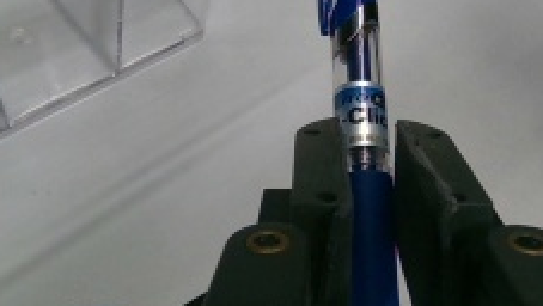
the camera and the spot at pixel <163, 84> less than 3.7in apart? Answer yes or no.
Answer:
No.
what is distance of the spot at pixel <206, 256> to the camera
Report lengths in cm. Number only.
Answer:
17.8
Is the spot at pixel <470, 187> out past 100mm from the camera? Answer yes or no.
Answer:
No.
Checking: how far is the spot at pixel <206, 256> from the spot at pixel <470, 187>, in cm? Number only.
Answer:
11.3
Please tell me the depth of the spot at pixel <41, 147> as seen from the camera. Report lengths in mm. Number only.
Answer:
181
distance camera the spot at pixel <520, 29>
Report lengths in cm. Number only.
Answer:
28.0
